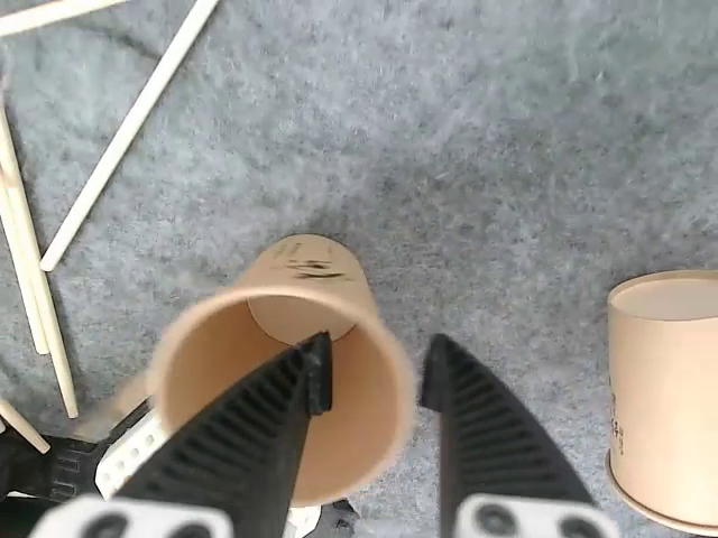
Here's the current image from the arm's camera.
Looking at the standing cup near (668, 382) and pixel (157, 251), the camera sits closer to the standing cup near (668, 382).
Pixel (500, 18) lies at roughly 0.190 metres from the camera.
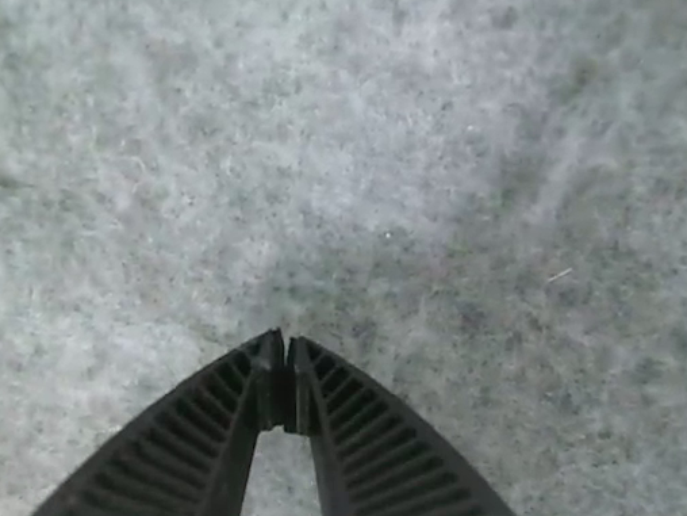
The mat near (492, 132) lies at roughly 0.129 metres from the camera.
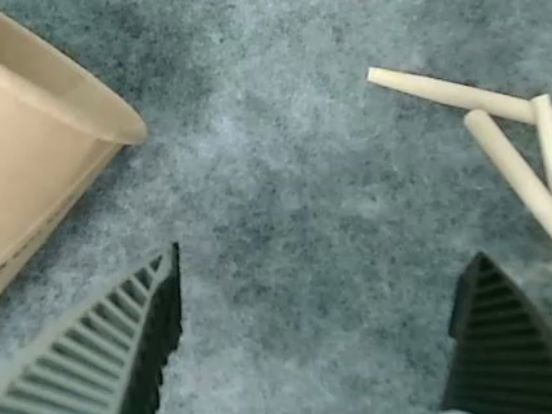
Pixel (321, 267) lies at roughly 0.152 metres from the camera.
